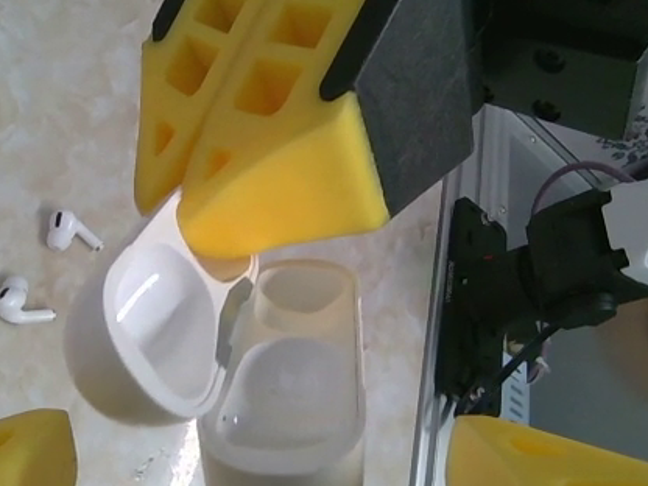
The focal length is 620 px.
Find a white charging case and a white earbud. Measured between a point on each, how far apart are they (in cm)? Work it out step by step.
White charging case: at (176, 335), depth ≈ 10.0 cm
White earbud: at (10, 296), depth ≈ 30.0 cm
Gap across the image ≈ 11.0 cm
Depth gap = 30.0 − 10.0 = 20.0 cm
Total distance = √(gap across the image² + depth gap²) = √(11.0² + 20.0²) = 22.8 cm
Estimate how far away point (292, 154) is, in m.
0.099
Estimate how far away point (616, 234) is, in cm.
41.8
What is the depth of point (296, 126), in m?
0.097
